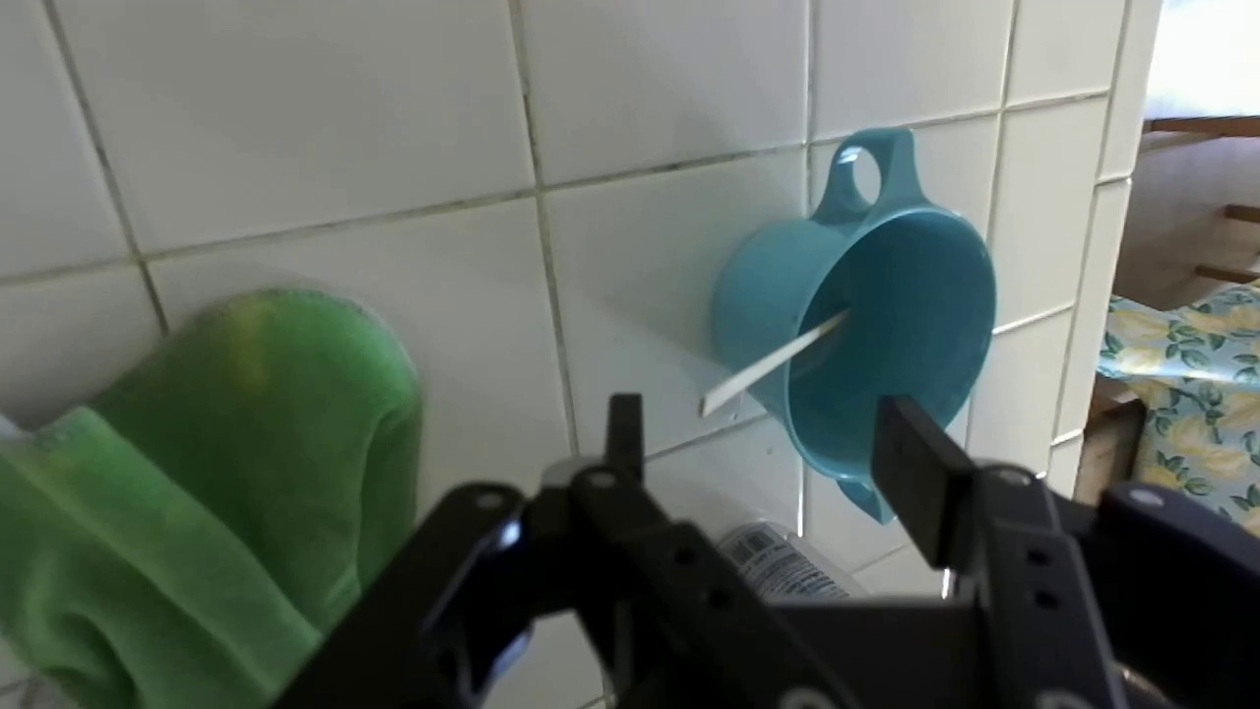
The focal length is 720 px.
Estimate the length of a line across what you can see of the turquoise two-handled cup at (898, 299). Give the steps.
Real span ~ 9.1 cm
Edges: (778, 420), (972, 226)
Span in the image = sqrt((972 - 778)**2 + (420 - 226)**2) = 274 px
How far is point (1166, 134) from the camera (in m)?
2.056
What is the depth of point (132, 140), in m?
0.179
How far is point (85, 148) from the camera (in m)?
0.175
